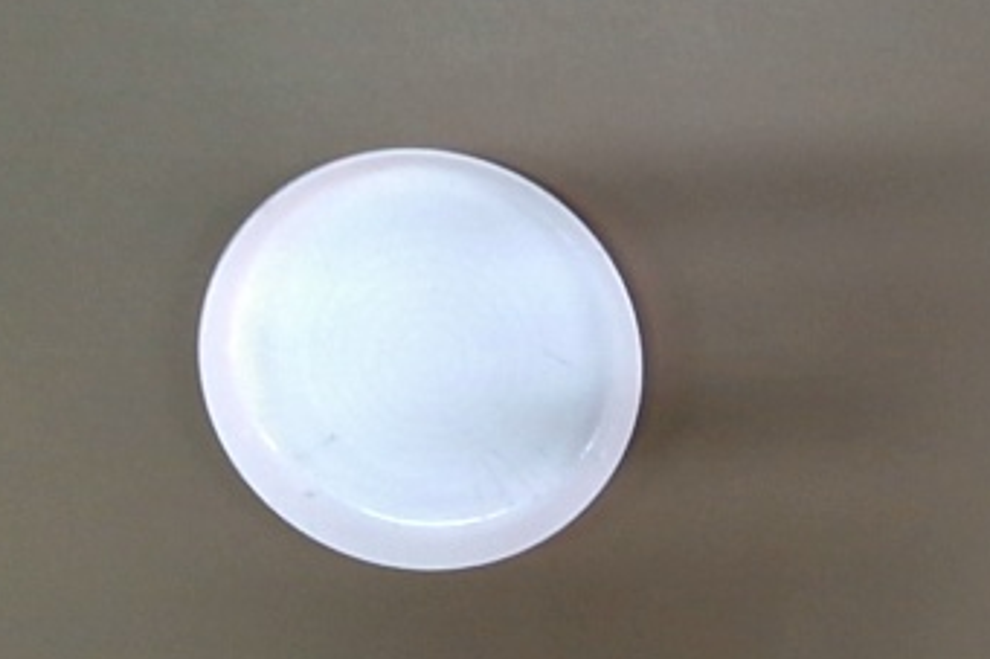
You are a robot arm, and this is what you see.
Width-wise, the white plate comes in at 18.4 centimetres.
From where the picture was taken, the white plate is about 48.4 centimetres away.
